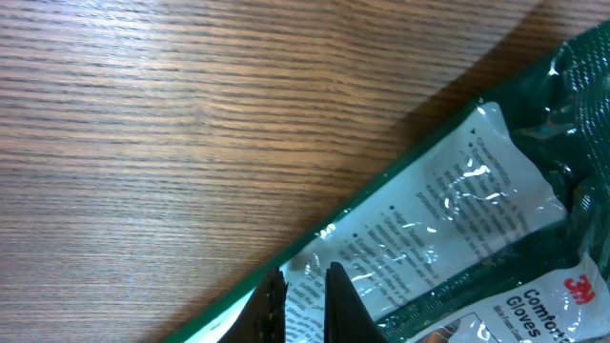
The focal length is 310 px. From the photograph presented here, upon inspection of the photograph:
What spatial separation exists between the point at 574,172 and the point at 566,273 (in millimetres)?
41

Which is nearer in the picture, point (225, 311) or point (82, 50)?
point (82, 50)

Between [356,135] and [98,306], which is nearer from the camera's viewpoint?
[356,135]

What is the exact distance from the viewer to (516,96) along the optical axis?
0.097m

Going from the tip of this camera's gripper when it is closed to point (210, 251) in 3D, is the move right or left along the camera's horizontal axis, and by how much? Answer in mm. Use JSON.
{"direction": "left", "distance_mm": 36}

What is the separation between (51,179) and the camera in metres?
0.105

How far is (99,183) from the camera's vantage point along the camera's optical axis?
0.349 feet

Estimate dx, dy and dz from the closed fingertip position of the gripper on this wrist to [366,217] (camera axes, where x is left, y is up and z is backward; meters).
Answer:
(-0.021, 0.018, -0.009)

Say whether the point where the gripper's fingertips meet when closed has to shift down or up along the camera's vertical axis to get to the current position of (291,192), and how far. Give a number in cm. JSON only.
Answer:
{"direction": "up", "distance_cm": 2.6}

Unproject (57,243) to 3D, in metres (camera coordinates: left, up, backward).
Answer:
(0.093, -0.027, -0.114)

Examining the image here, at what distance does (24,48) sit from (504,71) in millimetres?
147

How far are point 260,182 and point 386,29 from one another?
6.4 cm

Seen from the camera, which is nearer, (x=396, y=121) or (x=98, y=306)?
(x=396, y=121)

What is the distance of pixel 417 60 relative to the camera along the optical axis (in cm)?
9.7

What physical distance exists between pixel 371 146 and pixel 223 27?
0.197 ft

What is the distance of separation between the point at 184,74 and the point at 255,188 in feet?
0.143

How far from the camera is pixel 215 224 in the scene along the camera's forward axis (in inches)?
4.55

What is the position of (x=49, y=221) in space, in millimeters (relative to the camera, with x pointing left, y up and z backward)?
(93, -18, -111)

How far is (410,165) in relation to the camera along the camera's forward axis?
0.327 ft

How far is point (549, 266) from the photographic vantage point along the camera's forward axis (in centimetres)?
11.4

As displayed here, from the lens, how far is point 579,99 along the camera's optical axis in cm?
9.8

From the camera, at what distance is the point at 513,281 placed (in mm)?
118

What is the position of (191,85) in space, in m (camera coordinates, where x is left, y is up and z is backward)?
(0.036, 0.027, -0.096)

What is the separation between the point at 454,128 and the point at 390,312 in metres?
0.075

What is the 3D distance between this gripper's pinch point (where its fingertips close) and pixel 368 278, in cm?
3.0
